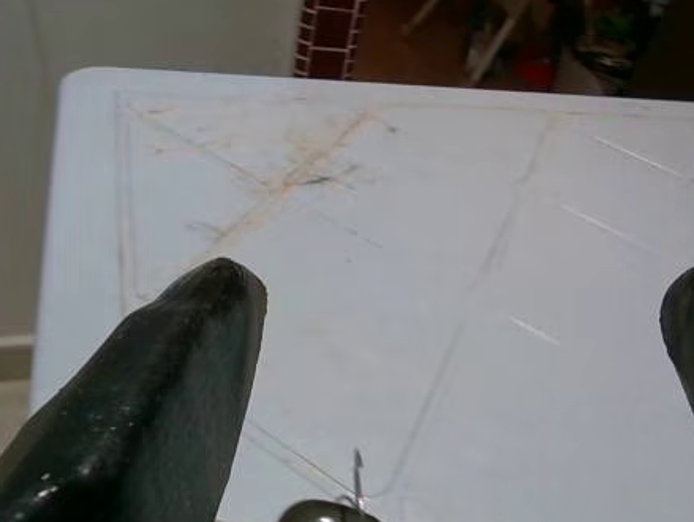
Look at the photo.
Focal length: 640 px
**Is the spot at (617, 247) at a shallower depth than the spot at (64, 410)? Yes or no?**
No.

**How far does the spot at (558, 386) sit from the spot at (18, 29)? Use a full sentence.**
The spot at (18, 29) and the spot at (558, 386) are 29.3 inches apart.

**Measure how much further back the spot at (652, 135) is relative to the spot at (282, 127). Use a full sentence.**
Taking the spot at (282, 127) as the reference, the spot at (652, 135) is farther away by 3.8 inches.

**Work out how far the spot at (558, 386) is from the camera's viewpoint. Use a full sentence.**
The depth of the spot at (558, 386) is 10.3 inches.

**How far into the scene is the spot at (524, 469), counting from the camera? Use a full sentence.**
The spot at (524, 469) sits 8.9 inches from the camera.

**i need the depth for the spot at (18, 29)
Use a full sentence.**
Relative to the camera, the spot at (18, 29) sits at a depth of 29.7 inches.

